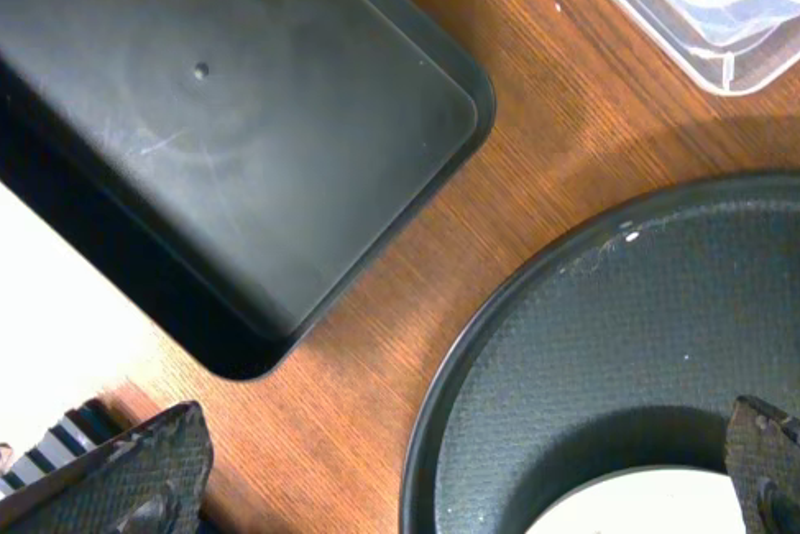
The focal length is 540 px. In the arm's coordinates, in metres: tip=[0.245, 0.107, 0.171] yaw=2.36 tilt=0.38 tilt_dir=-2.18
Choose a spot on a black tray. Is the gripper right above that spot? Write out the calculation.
Black tray: pixel (764, 286)
Where the gripper would land: (494, 276)
Error right in the image ≈ 0.136 m
Error up in the image ≈ -0.002 m
Image right, in the arm's axes = (cos(yaw), sin(yaw)) = (cos(2.36), sin(2.36)) = (-0.710, 0.704)
Image up, in the arm's axes = (-sin(yaw), cos(yaw)) = (-0.704, -0.710)
Move = error right × image right + error up × image up = 0.136 × (-0.710, 0.704) + (-0.002) × (-0.704, -0.710) = (-0.095, 0.097) m
Goal = tip + move = (0.245, 0.107) + (-0.095, 0.097) = (0.150, 0.204) m
Length of the move = √((-0.095)² + 0.097²) = 0.136 m
Lined up (within 0.02 m)? 0.136 ≥ 0.02, so no
